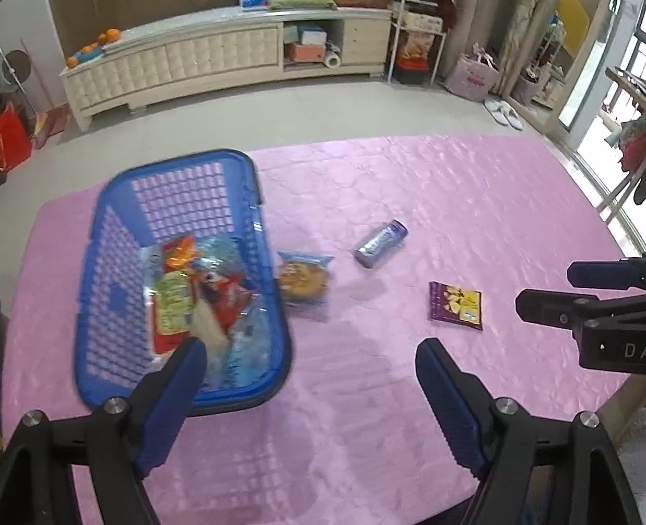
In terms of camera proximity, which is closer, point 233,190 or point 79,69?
point 233,190

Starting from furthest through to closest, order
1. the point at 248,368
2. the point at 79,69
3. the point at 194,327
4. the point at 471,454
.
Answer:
1. the point at 79,69
2. the point at 194,327
3. the point at 248,368
4. the point at 471,454

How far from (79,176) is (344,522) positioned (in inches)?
58.78

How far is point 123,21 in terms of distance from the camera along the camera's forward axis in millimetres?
1088

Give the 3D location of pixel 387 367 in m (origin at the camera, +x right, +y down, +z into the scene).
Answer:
(0.071, 0.115, 0.333)

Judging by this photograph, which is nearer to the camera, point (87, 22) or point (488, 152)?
point (488, 152)

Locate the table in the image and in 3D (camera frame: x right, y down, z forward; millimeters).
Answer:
(488, 196), at (286, -111, 493)

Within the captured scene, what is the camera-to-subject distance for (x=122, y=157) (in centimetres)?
112.6

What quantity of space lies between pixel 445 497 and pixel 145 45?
1714 mm

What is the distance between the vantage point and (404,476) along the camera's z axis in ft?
0.88

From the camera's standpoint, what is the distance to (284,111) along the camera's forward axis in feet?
4.33

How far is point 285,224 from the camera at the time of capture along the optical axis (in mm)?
430

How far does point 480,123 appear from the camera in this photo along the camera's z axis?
1441mm

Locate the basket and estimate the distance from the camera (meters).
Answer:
(116,216), 0.300 meters

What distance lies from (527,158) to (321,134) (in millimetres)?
866

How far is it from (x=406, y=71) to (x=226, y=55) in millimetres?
955

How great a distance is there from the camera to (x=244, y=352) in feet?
0.86

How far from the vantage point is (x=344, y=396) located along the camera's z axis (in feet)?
1.03

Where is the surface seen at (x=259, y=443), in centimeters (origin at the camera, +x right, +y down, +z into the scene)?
(-6.1, 18.1, 27.9)
